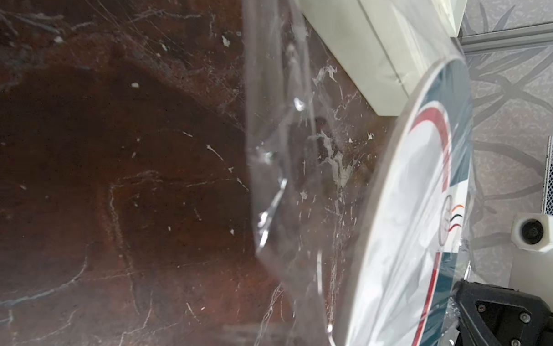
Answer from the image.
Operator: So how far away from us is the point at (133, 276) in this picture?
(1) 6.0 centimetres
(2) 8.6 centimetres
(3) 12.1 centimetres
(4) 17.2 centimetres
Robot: 4
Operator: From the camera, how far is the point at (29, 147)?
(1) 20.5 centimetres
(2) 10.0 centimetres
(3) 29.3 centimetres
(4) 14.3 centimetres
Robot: 4
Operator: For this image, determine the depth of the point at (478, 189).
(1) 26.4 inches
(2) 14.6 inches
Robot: 1
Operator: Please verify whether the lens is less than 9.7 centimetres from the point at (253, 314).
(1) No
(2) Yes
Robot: 1
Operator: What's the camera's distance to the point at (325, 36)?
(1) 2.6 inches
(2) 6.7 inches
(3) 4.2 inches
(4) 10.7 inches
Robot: 4
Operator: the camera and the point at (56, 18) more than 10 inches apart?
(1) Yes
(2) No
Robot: 2
